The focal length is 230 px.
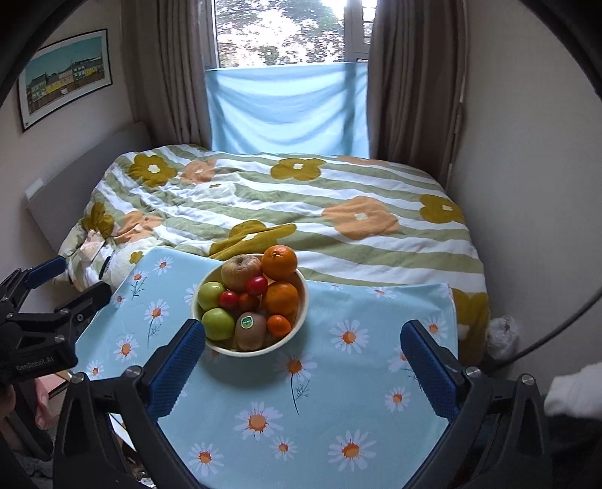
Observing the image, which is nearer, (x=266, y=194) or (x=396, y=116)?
(x=266, y=194)

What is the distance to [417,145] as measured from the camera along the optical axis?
1160 mm

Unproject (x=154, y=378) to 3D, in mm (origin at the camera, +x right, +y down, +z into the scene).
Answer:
(-55, 45, 64)

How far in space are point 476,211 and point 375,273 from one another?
28.08 inches

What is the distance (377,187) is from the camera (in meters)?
0.986

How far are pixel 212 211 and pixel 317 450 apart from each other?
0.927 m

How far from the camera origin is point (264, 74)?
1.141m

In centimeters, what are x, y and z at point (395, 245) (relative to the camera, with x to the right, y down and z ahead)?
(31.5, -3.8, 72.9)

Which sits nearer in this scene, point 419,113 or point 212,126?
point 419,113

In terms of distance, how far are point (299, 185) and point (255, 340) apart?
2.697 ft

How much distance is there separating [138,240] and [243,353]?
0.816 meters

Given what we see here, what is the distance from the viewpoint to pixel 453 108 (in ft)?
2.861

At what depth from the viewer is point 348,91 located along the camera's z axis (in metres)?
1.162

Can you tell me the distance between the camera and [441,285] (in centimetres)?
39.1

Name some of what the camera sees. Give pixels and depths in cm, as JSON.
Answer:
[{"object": "daisy-print table", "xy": [358, 376], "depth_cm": 30.0}, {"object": "brownish apple", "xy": [241, 272], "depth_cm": 35.9}, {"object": "small mandarin", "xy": [279, 324], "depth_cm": 32.6}, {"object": "flowered striped duvet", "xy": [301, 203], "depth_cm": 91.8}, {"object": "cream bowl", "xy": [266, 346], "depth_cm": 32.7}, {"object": "green sticker", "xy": [247, 321], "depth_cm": 32.4}]

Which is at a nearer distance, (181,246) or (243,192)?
(181,246)

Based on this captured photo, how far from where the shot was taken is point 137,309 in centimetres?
38.4

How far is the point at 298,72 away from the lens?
1110 millimetres
